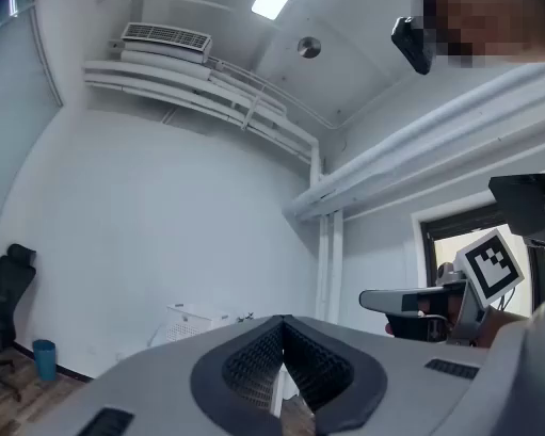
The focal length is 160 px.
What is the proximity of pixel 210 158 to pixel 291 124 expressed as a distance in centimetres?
93.4

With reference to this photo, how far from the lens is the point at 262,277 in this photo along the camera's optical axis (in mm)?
1523

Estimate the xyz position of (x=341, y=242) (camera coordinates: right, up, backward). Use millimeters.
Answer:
(647, -222, -1419)

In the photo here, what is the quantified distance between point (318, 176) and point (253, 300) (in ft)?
4.442

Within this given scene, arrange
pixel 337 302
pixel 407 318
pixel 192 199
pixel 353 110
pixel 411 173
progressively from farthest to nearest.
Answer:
pixel 353 110 > pixel 192 199 > pixel 337 302 > pixel 411 173 > pixel 407 318

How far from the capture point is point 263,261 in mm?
1584

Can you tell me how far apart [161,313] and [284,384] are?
1.059 metres

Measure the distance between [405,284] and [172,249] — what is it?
6.324 feet

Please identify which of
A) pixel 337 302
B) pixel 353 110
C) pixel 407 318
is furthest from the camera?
pixel 353 110

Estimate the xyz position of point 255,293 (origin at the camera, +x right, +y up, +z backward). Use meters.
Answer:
(-0.169, -0.719, -1.435)

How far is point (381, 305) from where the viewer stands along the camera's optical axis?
0.472 ft

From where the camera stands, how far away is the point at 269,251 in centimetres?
165.0

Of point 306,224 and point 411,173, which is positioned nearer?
point 411,173

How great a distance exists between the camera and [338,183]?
1.260m

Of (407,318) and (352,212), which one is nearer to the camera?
(407,318)

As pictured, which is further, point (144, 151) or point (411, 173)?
point (144, 151)

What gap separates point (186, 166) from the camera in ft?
4.984

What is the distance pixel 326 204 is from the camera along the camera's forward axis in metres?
1.529

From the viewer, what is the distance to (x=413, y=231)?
107.3 cm

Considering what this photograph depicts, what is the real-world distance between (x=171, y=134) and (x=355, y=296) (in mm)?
2505

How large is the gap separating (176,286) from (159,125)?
1693 mm

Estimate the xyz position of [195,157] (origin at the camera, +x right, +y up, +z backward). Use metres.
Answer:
(-0.802, 0.648, -1.597)

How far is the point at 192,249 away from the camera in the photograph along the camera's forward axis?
1317mm
